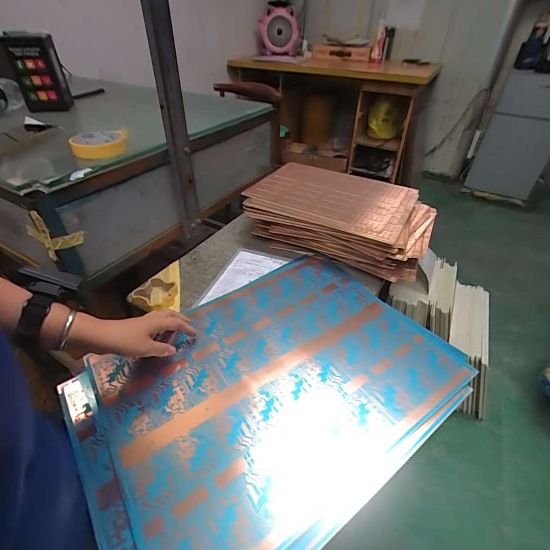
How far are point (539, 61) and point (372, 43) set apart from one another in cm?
93.7

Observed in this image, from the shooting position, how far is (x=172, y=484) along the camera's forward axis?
1.263 ft

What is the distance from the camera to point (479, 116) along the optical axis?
82.69 inches

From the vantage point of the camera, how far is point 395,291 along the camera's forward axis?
0.92 metres

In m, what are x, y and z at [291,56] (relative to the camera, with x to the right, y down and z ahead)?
(0.100, -1.313, 1.949)

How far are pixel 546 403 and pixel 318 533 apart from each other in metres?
1.07

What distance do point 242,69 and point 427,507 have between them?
2.26 m

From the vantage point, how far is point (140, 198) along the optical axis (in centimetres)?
59.1

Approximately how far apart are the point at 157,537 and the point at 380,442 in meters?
0.28

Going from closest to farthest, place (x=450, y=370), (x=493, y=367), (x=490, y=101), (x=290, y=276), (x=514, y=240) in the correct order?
1. (x=450, y=370)
2. (x=290, y=276)
3. (x=493, y=367)
4. (x=514, y=240)
5. (x=490, y=101)

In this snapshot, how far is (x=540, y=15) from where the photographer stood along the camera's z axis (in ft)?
6.21

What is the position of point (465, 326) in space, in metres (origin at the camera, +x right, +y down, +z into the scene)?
(0.555, 0.152, 0.945)

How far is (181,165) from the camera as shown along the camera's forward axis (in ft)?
2.08

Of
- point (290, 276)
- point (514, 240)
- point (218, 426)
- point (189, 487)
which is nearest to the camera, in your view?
point (189, 487)

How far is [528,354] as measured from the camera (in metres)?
1.17

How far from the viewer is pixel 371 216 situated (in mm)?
677

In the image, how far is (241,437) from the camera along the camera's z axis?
0.43 meters

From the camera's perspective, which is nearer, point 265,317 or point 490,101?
point 265,317

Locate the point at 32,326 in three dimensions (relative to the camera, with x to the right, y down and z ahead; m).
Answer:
(-0.289, 0.061, 0.386)

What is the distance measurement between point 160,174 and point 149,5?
0.25m

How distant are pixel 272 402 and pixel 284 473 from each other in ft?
0.30

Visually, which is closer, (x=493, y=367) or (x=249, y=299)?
(x=249, y=299)
